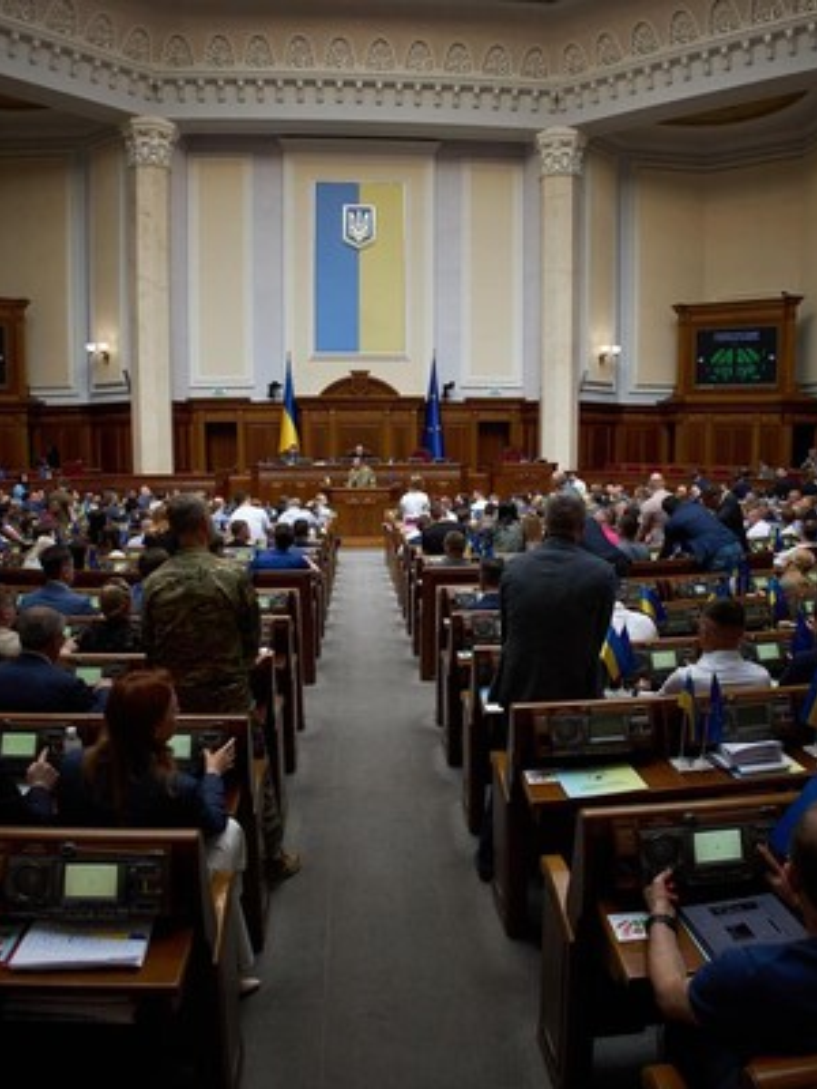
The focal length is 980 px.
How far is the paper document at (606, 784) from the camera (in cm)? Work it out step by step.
Endpoints: (558, 785), (641, 777)
True size ≈ 30.6 cm
Apparent size = √((641 - 558)² + (785 - 777)²) = 83 px
Distance from the camera = focal length × true size / apparent size = 980 × 30.6 / 83 = 361.3 cm
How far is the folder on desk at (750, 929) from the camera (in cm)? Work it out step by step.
Endpoints: (690, 933), (791, 913)
True size ≈ 27.7 cm
Apparent size = √((791 - 690)² + (933 - 913)²) = 103 px
Distance from the camera = focal length × true size / apparent size = 980 × 27.7 / 103 = 263.6 cm
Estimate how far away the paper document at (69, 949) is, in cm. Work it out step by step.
Endpoints: (11, 949), (148, 947)
True size ≈ 35.0 cm
Apparent size = √((148 - 11)² + (949 - 947)²) = 137 px
Distance from the camera = focal length × true size / apparent size = 980 × 35.0 / 137 = 250.4 cm
